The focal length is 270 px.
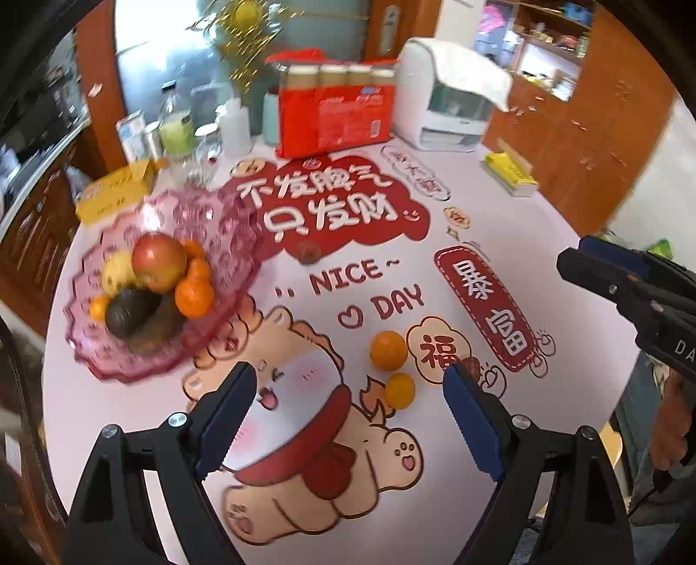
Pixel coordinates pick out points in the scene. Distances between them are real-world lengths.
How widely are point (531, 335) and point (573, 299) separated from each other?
0.182m

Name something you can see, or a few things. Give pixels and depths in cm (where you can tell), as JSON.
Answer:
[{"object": "apple", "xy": [159, 267], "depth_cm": 22.2}, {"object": "pink glass bowl", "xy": [108, 360]}]

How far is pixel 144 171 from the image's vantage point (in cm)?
37.2

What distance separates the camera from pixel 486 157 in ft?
1.855

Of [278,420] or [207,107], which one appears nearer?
[278,420]

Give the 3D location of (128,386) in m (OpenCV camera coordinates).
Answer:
(-0.252, 0.106, 0.219)

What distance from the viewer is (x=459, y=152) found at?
0.621 metres

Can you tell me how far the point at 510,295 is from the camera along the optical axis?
356mm

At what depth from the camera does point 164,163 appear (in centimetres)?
44.0

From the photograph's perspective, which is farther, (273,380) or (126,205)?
(126,205)

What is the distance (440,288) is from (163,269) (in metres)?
0.335

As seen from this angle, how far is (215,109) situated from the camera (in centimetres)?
46.5

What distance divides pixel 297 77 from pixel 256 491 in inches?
23.12

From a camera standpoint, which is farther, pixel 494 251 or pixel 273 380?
pixel 494 251

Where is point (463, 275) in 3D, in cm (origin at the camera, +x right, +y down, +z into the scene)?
(17.2, -2.9, 36.5)

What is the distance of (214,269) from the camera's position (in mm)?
305

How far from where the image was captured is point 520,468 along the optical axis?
50mm

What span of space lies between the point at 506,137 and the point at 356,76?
6.221 feet
